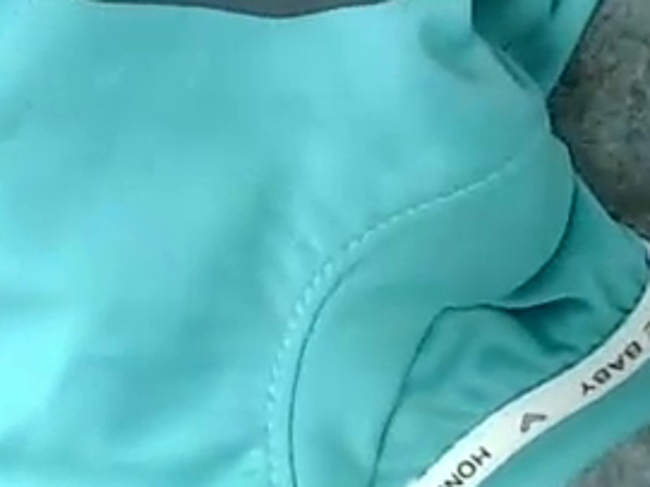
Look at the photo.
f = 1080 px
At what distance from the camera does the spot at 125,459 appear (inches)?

7.2 in

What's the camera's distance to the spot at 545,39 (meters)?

0.200 m

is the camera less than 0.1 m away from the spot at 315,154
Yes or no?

No

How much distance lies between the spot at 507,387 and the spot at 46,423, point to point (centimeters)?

8.1 cm

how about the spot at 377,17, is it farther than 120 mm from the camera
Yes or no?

Yes

